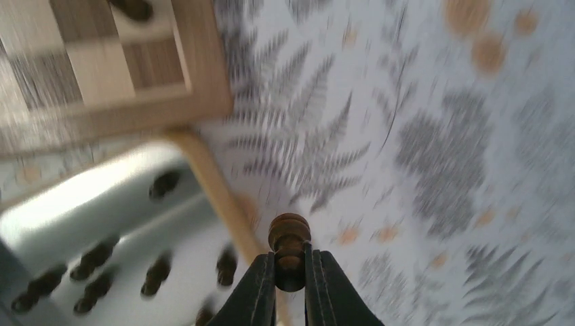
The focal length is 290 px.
[request] Which is at less depth: the spot at pixel [546, 42] or the spot at pixel [108, 109]?
[reply] spot at pixel [108, 109]
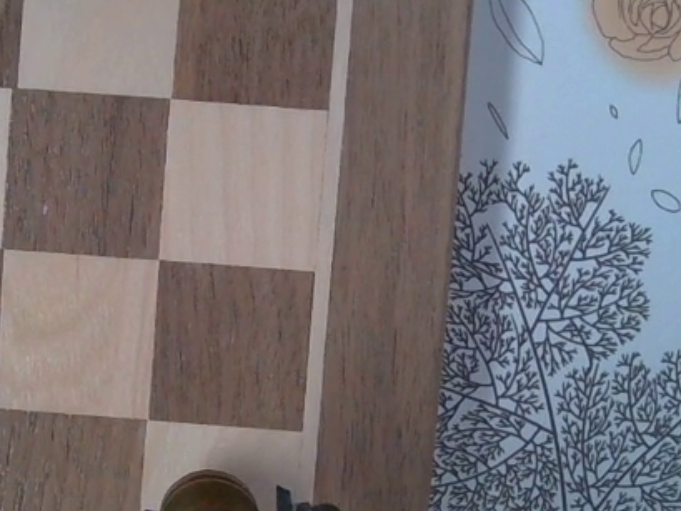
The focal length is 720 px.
[request] Which is at less depth: the spot at pixel [270, 263] or the spot at pixel [462, 173]?
[reply] spot at pixel [270, 263]
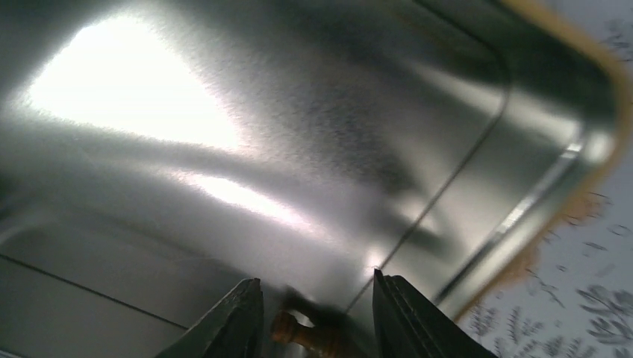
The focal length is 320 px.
[request] Which is at less depth: the spot at pixel [62, 244] or the spot at pixel [340, 32]?
[reply] spot at pixel [340, 32]
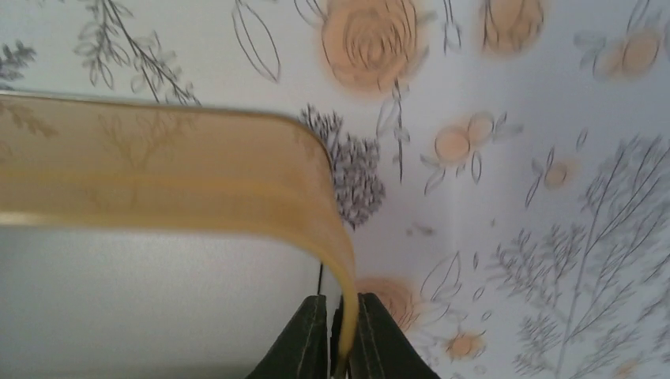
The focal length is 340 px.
[request] Which is at less depth: the spot at pixel [532, 148] or the spot at pixel [151, 95]?
[reply] spot at pixel [151, 95]
